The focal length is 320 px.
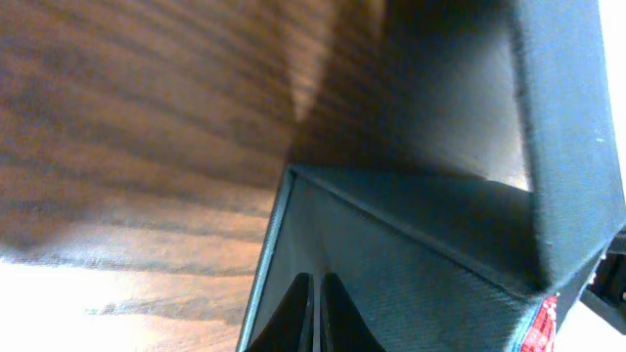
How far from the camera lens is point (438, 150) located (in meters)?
0.181

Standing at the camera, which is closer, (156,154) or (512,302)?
(512,302)

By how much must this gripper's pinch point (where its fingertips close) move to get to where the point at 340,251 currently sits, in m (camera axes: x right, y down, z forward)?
(0.009, -0.010, 0.003)

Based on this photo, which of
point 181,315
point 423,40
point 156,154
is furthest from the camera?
point 423,40

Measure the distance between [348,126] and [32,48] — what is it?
96mm

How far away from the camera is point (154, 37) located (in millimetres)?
75

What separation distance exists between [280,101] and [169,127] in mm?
35

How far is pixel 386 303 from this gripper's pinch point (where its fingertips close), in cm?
2.3

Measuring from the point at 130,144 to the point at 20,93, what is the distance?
0.074 feet

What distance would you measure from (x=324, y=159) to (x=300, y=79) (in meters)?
0.034

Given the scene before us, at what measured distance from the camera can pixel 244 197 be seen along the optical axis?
10.8 cm

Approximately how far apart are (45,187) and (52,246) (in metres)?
0.016

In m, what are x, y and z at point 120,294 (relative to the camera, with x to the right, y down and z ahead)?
(-0.057, 0.035, 0.092)

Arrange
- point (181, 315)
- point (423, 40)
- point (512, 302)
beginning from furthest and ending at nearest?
point (423, 40) → point (181, 315) → point (512, 302)

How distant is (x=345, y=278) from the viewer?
0.316ft

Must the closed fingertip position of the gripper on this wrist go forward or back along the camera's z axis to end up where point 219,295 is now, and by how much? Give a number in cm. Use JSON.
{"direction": "forward", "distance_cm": 2.1}

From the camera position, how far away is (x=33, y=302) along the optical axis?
79 mm

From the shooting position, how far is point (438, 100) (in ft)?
0.537

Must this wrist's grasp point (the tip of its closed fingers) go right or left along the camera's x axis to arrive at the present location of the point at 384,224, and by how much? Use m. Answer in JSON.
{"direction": "right", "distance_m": 0.020}

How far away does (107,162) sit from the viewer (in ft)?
0.257

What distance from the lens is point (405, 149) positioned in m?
0.160

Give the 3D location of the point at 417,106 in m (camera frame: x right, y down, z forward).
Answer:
(0.049, -0.034, 0.153)

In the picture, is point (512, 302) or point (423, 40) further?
point (423, 40)

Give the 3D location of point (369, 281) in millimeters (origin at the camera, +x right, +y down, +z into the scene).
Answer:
(15, 30, 90)

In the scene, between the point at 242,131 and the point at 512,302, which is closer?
the point at 512,302

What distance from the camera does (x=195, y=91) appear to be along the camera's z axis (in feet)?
0.281

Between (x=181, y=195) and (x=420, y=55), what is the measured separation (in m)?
0.115
